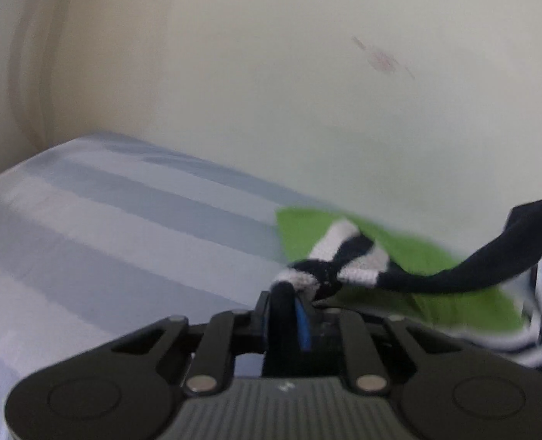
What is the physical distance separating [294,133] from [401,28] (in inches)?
9.36

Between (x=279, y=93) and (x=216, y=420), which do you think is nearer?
(x=216, y=420)

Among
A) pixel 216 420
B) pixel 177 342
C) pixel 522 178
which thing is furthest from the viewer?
pixel 522 178

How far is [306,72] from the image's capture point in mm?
389

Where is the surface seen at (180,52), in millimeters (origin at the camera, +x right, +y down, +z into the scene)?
(-152, -277, 408)

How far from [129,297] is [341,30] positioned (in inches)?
16.57

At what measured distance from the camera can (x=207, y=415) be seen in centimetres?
4.8

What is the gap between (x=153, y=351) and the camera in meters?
0.07

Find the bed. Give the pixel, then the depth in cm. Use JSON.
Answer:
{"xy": [86, 236], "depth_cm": 24.6}

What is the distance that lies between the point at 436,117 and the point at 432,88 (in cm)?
4.6

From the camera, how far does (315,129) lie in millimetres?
428

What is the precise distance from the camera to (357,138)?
0.42 m

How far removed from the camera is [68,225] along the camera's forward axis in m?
0.25

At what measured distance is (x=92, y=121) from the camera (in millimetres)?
482

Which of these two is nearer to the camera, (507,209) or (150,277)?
(150,277)

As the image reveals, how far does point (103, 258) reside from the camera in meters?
0.23

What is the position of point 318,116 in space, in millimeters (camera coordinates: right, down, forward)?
(70, -157, 418)

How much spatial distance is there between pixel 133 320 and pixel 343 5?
46.0cm
